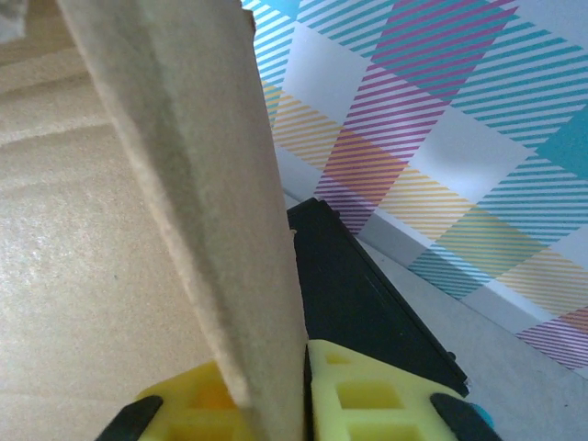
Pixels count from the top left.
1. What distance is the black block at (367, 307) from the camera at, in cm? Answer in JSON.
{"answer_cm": 42.2}
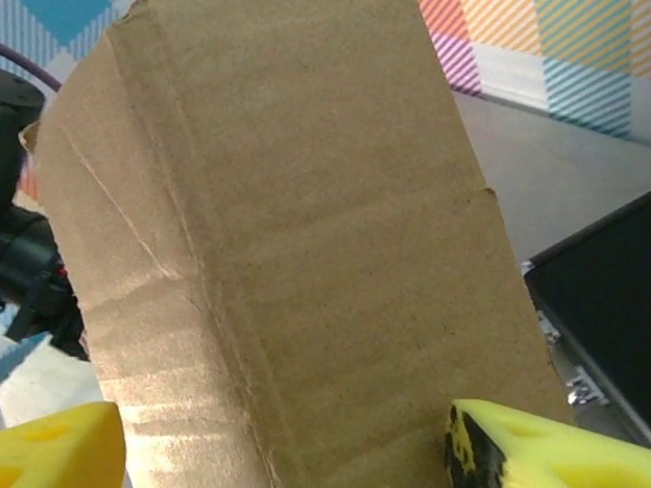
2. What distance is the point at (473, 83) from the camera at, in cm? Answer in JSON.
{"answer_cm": 68.4}
